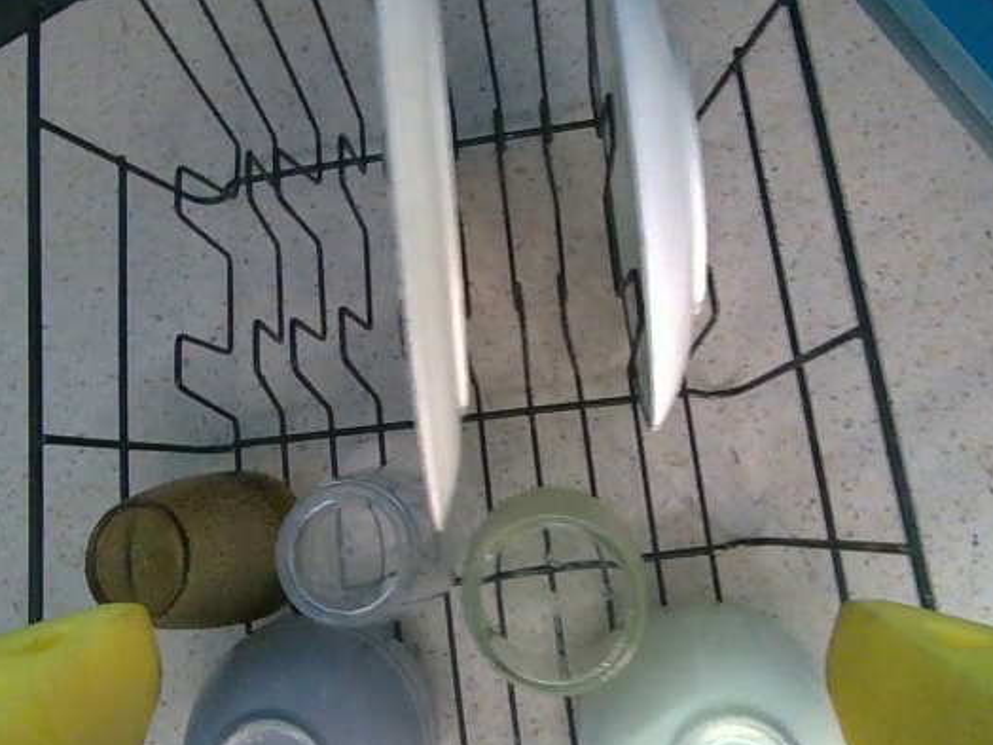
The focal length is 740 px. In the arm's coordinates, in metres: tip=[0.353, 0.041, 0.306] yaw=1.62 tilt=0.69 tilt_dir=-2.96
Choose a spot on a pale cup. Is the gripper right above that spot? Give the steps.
Pale cup: pixel (552, 592)
Going straight down, the gripper lands at: (553, 564)
Gap right in the image ≈ -0.002 m
Gap up in the image ≈ -0.013 m
Image right, in the arm's axes = (cos(yaw), sin(yaw)) = (cos(1.62), sin(1.62)) = (-0.049, 0.999)
Image up, in the arm's axes = (-sin(yaw), cos(yaw)) = (-0.999, -0.049)
Move = gap right × image right + gap up × image up = -0.002 × (-0.049, 0.999) + (-0.013) × (-0.999, -0.049) = (0.013, -0.001) m
Goal = tip + move = (0.353, 0.041) + (0.013, -0.001) = (0.366, 0.040) m
Distance to move = √(0.013² + (-0.001)²) = 0.013 m
Lined up (within 0.02 m)? 0.013 < 0.02, so yes
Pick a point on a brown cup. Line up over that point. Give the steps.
Brown cup: pixel (184, 552)
Going straight down, the gripper lands at: (553, 564)
Gap right in the image ≈ -0.142 m
Gap up in the image ≈ 0.009 m
Image right, in the arm's axes = (cos(yaw), sin(yaw)) = (cos(1.62), sin(1.62)) = (-0.049, 0.999)
Image up, in the arm's axes = (-sin(yaw), cos(yaw)) = (-0.999, -0.049)
Move = gap right × image right + gap up × image up = -0.142 × (-0.049, 0.999) + 0.009 × (-0.999, -0.049) = (-0.002, -0.142) m
Goal = tip + move = (0.353, 0.041) + (-0.002, -0.142) = (0.351, -0.101) m
Distance to move = √((-0.002)² + (-0.142)²) = 0.142 m
Already lined up (within 0.02 m)? 0.142 ≥ 0.02, so no
